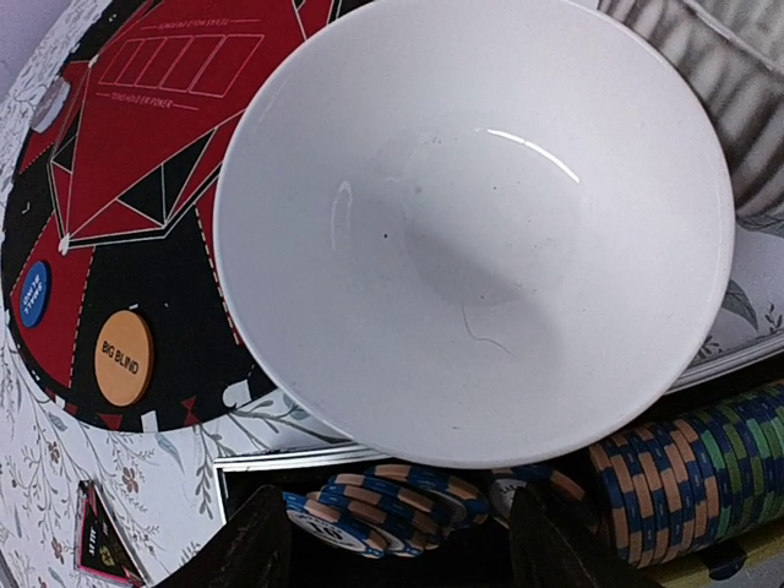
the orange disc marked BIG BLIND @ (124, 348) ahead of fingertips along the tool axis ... 8.7 cm
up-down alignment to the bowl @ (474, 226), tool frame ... 5.0 cm up
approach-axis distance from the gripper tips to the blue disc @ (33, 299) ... 13.6 cm
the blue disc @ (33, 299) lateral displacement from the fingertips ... 25.7 cm left
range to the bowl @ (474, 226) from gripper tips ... 8.7 cm
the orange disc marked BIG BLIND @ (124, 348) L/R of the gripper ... Left
